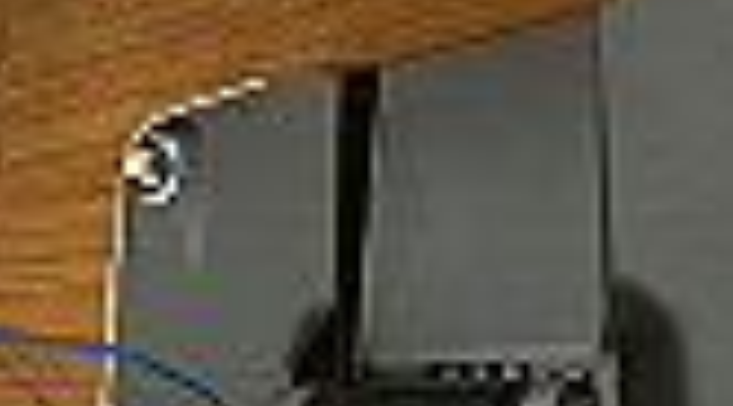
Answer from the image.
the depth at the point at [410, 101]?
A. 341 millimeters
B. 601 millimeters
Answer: B
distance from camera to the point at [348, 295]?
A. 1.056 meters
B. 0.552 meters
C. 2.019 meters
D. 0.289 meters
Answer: B
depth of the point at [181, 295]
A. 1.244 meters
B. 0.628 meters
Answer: B
